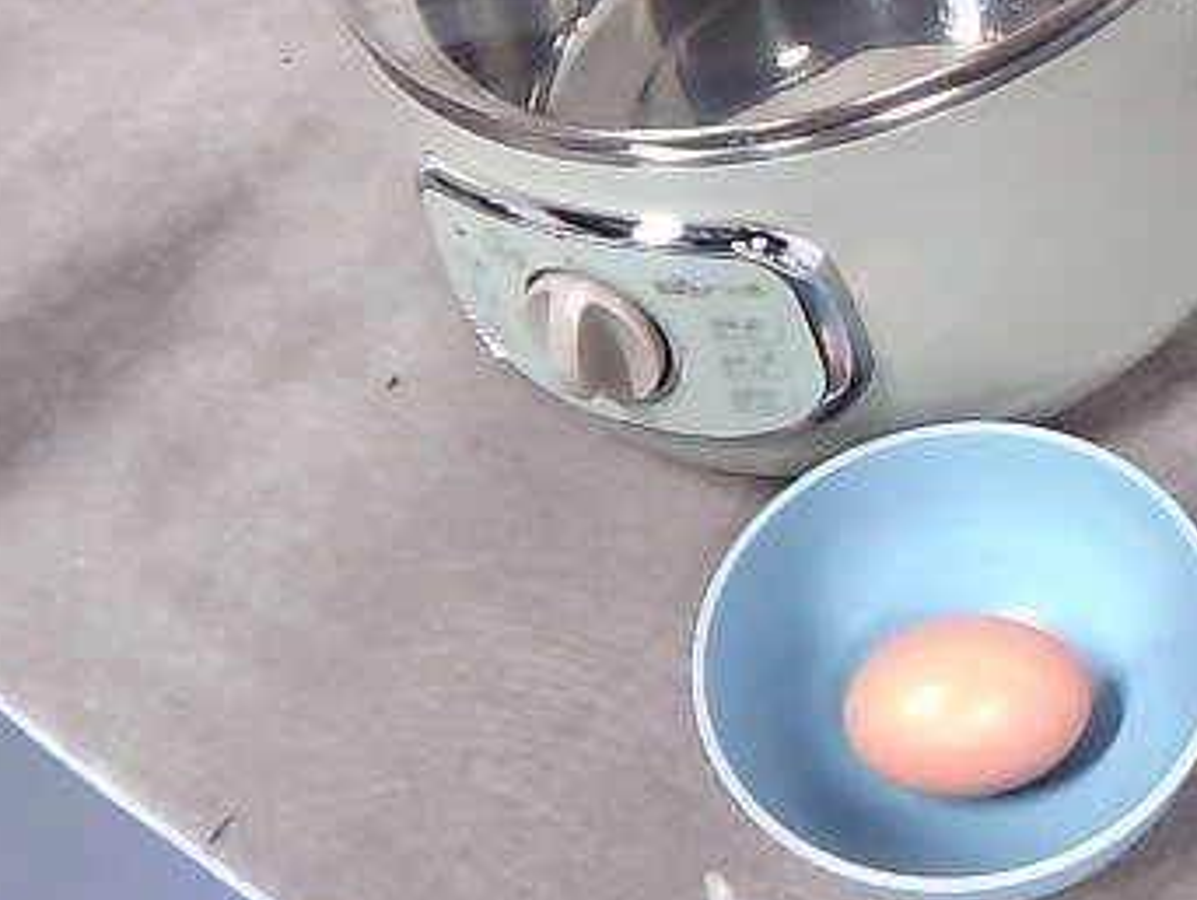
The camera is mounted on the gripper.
Any idea how wide the brown egg seen at (971, 705) is? Roughly is fine. Write numbers in words.

Fifty-eight millimetres

Report the point-to-point distance between the plate seen at (768, 572) and the brown egg seen at (971, 705). Roughly is fine. Write numbers in words.

Fifty-nine millimetres

Please report the distance between the lens and the brown egg seen at (971, 705). Roughly is fine. Write numbers in words.

Three hundred sixty-five millimetres

